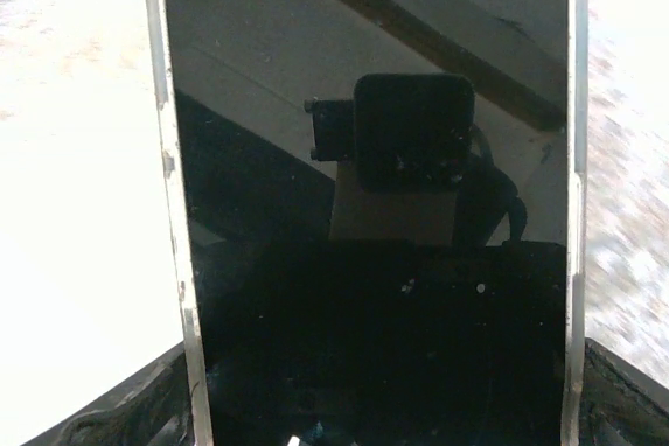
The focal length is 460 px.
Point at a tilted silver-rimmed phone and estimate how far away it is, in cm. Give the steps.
Position in the image: (374, 208)
Opposite edges: (168, 196), (582, 196)
Span in pixels = 582 - 168 = 414 px
Physical span ≈ 7.8 cm
Depth = focal length * physical span / span in pixels = 460 * 7.8 / 414 = 8.7 cm
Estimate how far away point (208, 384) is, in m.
0.09
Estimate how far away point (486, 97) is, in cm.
8.2
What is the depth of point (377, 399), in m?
0.09
